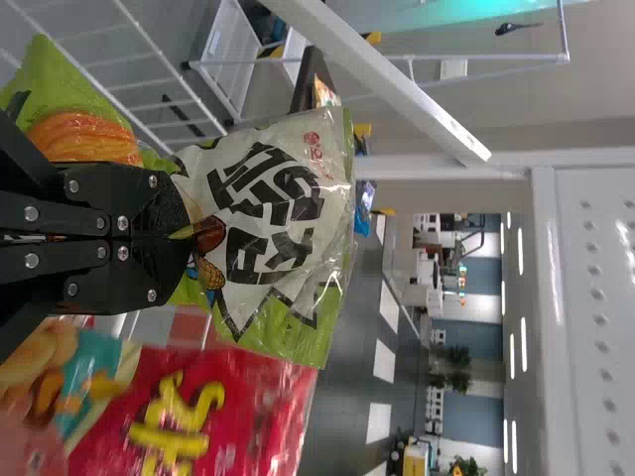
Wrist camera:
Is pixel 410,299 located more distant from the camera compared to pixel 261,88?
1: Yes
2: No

1: Yes

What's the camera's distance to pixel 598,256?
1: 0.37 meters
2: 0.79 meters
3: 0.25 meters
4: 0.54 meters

3: 0.25 meters

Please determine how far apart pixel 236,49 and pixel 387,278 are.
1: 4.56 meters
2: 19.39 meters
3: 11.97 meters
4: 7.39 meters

1: 4.56 meters

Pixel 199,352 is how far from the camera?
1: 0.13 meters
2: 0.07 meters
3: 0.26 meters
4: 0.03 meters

3: 0.26 meters

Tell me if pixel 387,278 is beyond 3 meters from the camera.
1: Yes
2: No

1: Yes

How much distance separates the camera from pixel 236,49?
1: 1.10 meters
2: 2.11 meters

2: 2.11 meters

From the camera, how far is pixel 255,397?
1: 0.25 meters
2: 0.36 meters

1: 0.25 meters

